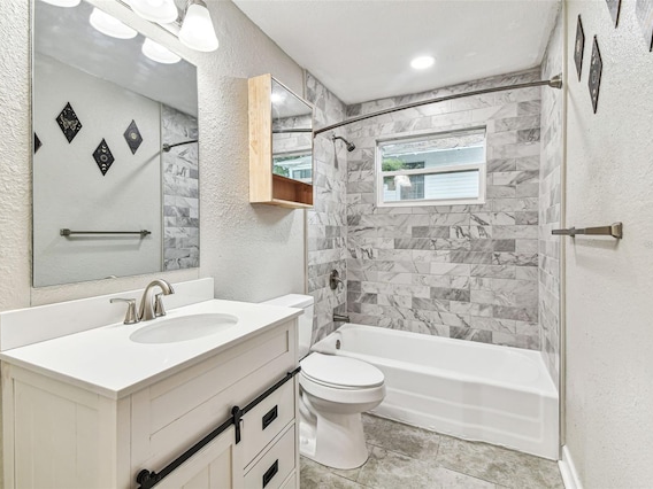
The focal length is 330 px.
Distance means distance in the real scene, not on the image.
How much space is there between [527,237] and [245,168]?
2.17 m

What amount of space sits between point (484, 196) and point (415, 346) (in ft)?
4.52

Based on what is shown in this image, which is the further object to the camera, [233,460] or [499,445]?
[499,445]

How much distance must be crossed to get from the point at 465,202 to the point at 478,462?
1.84 meters

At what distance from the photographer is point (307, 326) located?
2.04 metres

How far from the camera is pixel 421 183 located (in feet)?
9.84

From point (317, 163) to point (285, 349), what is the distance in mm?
1732

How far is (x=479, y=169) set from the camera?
9.04 ft

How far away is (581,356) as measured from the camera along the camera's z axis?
147 cm

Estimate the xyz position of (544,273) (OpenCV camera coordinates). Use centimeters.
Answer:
(151, 20, 231)

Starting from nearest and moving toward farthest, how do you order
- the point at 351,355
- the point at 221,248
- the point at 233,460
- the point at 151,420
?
the point at 151,420 → the point at 233,460 → the point at 221,248 → the point at 351,355

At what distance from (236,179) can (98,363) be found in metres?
1.18

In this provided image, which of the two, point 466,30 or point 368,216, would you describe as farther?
point 368,216

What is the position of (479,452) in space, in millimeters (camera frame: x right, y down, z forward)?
(893, 1215, 1929)

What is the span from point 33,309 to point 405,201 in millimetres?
2674

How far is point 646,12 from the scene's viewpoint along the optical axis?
0.81m

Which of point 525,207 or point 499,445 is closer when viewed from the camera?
point 499,445

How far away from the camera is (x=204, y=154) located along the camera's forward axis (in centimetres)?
158

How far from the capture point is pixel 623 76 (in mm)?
986

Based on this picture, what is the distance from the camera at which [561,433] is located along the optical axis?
1.82m

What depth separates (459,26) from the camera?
6.63 feet

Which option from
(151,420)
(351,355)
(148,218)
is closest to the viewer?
(151,420)

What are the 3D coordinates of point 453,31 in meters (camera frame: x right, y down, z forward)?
(0.79, -1.34, 2.06)
